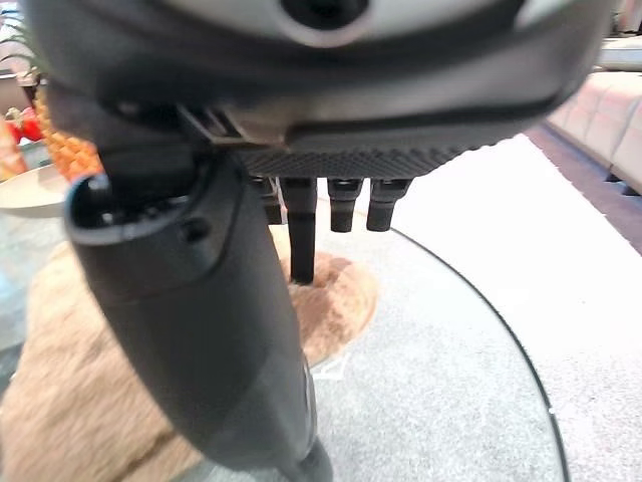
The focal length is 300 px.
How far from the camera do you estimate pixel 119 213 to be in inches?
2.40

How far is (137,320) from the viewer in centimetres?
6.6

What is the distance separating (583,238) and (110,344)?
3.887ft

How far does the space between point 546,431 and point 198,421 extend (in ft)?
0.524

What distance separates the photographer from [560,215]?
103.6 cm

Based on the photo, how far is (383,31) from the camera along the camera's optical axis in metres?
0.046

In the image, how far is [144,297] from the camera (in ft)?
0.208

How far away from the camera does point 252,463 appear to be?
0.107 metres

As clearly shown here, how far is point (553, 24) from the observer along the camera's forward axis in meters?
0.044

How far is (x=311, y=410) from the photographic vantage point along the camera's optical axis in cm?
11.4

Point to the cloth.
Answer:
(120, 371)

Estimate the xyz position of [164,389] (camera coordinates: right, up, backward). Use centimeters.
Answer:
(-3.9, -3.5, -7.8)

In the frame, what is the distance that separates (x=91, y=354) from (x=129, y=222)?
11.8 cm

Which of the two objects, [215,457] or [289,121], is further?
[215,457]

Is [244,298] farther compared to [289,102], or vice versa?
[244,298]

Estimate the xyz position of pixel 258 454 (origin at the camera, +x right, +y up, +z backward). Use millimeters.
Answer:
(-21, -70, -105)

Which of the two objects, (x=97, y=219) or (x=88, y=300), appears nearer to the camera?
(x=97, y=219)

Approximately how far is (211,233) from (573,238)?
3.828 feet
